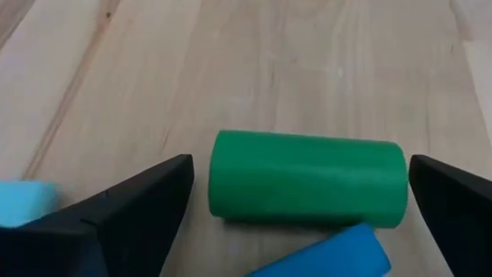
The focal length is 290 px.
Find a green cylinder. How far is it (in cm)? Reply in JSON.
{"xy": [288, 178], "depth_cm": 9.1}
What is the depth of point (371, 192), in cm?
9.0
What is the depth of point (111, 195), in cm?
7.1
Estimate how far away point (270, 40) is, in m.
0.150
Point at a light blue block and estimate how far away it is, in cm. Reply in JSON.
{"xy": [17, 200], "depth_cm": 9.4}
